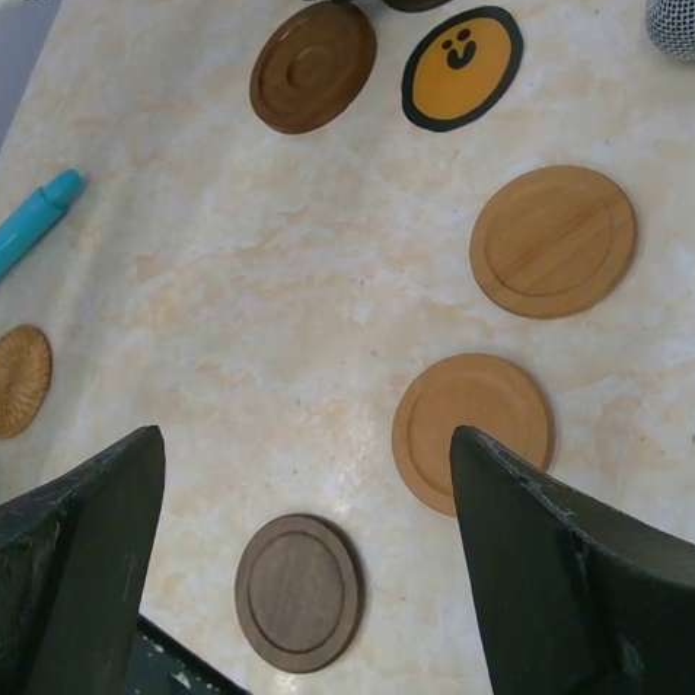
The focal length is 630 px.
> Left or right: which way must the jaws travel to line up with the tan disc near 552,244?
right
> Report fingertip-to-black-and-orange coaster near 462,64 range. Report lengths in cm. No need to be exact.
about 35 cm
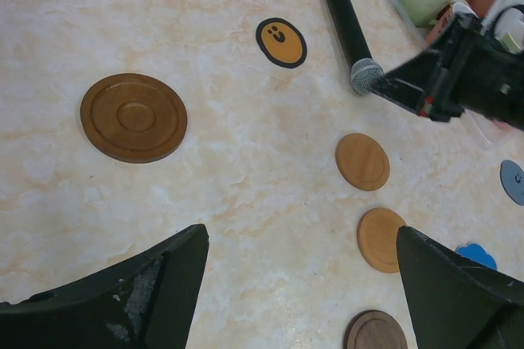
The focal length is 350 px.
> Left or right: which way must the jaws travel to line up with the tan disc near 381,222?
right
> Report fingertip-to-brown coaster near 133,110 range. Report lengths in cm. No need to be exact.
about 32 cm
